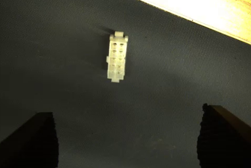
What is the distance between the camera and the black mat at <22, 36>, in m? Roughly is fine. The black mat at <22, 36> sits about 0.18 m away.
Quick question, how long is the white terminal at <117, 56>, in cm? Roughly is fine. About 3 cm, I think.
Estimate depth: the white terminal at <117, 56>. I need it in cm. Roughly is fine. I'd estimate 18 cm.
